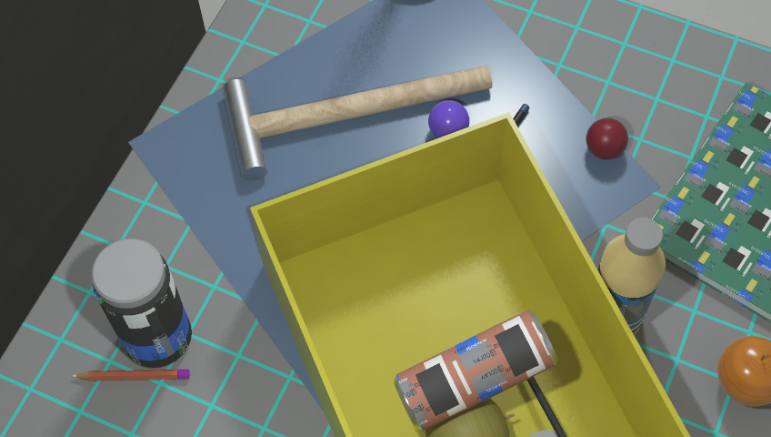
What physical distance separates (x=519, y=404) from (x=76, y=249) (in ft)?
1.526

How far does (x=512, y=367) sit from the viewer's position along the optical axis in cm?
102.1

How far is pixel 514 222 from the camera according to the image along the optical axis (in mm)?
1229

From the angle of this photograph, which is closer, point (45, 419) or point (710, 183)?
point (45, 419)

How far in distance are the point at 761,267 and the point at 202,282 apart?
0.547 m

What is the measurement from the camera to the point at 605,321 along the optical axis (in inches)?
42.77

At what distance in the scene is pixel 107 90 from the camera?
1608mm

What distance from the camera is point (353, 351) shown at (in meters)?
1.166

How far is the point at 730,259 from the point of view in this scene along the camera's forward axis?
119.3cm

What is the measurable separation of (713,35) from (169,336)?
673 mm

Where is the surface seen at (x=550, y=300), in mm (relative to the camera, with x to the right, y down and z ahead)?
(160, 80, 1188)

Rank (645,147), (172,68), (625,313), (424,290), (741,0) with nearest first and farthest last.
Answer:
(625,313) < (424,290) < (645,147) < (172,68) < (741,0)

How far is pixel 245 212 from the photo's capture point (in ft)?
4.073

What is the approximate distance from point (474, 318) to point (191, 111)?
379mm

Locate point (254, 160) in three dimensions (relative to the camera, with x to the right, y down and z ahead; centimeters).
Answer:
(-13.3, -5.9, 123.9)

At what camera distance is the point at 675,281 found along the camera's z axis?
1200 millimetres

